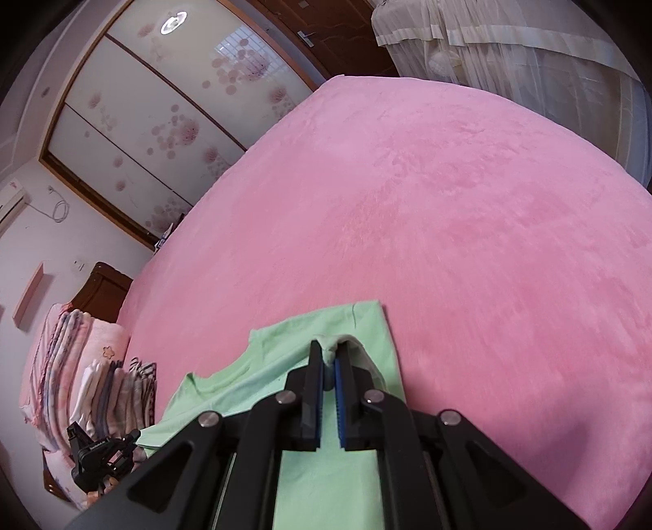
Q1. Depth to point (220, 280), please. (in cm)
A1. 44.0 centimeters.

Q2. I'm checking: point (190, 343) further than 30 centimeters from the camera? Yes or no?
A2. Yes.

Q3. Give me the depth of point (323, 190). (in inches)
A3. 14.0 inches.

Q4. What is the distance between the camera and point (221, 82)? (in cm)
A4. 120.6 centimeters.

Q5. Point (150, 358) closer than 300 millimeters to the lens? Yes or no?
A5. No.

